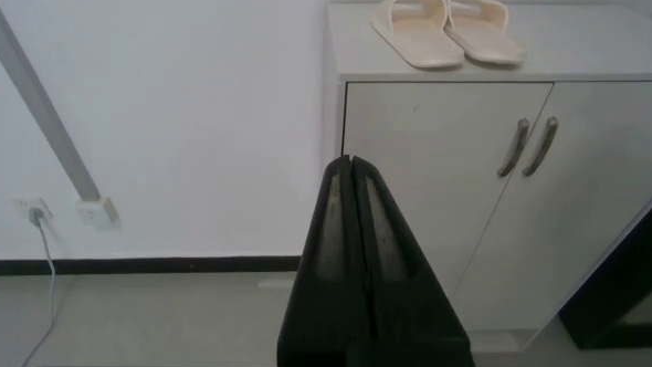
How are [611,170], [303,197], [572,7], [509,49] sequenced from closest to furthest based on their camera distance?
[509,49] → [611,170] → [572,7] → [303,197]

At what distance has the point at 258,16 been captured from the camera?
69.2cm

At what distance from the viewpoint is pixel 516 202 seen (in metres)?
0.614

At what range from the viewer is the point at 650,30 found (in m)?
0.604

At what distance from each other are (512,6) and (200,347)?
1128 millimetres

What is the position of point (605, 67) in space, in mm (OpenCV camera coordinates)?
(376, -156, 486)

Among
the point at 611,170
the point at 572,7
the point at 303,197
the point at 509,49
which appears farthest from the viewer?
the point at 303,197

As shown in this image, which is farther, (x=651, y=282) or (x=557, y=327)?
(x=557, y=327)

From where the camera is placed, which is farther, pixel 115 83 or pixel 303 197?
pixel 303 197

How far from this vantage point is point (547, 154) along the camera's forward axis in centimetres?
54.9

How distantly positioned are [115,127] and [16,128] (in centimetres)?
22.0

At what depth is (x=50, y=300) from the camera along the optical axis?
1057 millimetres

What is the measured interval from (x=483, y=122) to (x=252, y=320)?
2.830 feet

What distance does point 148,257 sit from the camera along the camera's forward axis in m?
1.090

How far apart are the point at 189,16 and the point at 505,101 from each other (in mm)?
581

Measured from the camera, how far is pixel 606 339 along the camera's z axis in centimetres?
104.0

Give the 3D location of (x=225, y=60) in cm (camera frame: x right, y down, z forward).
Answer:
(-20.8, -25.4, 73.8)

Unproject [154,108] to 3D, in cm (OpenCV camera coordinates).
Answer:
(-38.4, -16.6, 79.1)

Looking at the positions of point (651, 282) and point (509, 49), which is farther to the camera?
point (651, 282)

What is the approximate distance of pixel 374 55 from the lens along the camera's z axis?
48.4 cm

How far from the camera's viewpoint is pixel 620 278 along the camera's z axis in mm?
887

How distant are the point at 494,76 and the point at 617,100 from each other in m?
0.195

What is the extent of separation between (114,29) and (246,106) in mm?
291
